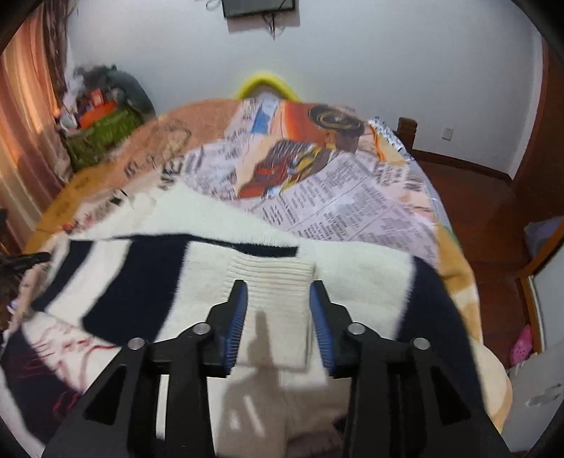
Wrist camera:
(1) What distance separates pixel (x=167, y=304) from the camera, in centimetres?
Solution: 16.7 centimetres.
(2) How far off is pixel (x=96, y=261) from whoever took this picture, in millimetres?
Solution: 208 millimetres.
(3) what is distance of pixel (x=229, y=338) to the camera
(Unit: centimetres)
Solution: 7.5 centimetres.
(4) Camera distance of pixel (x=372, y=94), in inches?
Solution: 42.8 inches.
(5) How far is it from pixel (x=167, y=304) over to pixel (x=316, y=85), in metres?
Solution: 1.363 metres.
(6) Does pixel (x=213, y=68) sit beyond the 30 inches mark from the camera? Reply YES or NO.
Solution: YES.
